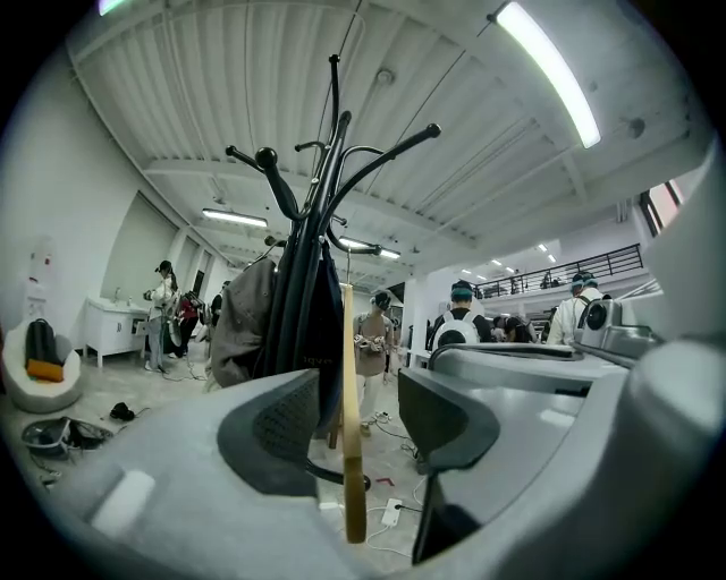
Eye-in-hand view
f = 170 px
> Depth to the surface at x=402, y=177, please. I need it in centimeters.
185.8 centimeters
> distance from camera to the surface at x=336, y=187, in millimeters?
287 millimeters
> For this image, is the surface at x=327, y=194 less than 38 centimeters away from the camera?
Yes
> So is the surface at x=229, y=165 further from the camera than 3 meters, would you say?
No
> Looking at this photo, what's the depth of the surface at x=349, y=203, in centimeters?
214.5 centimeters
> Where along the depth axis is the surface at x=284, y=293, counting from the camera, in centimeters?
23.1 centimeters
